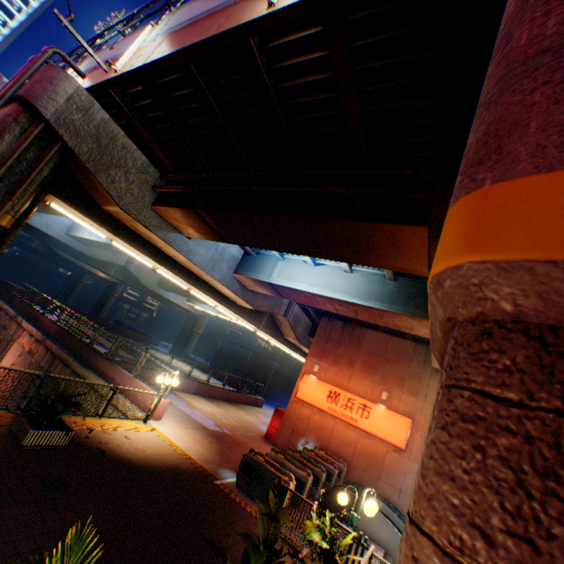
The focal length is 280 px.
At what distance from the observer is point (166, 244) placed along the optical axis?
1160 cm

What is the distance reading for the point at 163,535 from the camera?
607cm

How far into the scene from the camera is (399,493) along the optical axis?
13.9 metres

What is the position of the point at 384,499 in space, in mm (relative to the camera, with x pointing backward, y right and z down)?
(-13711, 4992, 10562)

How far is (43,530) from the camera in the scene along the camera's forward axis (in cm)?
495

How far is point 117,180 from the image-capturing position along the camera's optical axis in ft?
31.0

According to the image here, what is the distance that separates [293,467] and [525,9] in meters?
12.8

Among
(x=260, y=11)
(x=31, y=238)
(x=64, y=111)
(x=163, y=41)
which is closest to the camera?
(x=260, y=11)

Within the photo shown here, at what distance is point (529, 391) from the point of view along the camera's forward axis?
0.71 metres

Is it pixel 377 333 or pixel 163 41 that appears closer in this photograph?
pixel 163 41

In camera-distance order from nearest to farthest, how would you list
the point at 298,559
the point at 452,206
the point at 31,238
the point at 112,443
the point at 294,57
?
the point at 452,206
the point at 294,57
the point at 298,559
the point at 112,443
the point at 31,238

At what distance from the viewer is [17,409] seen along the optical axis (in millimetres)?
8398

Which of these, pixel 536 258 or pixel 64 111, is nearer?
pixel 536 258

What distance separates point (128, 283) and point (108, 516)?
106 feet

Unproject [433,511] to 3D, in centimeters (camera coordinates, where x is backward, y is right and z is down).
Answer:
(-75, 40, 61)

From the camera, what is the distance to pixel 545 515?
605 millimetres

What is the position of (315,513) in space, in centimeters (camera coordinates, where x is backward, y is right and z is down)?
(-693, 83, 568)

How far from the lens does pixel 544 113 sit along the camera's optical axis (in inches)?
39.0

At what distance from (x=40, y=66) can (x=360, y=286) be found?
41.1 feet

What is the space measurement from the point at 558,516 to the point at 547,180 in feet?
2.92

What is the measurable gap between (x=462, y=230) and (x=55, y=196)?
11.9m

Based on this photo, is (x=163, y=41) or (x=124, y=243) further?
(x=124, y=243)

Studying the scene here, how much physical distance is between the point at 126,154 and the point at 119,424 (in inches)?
382
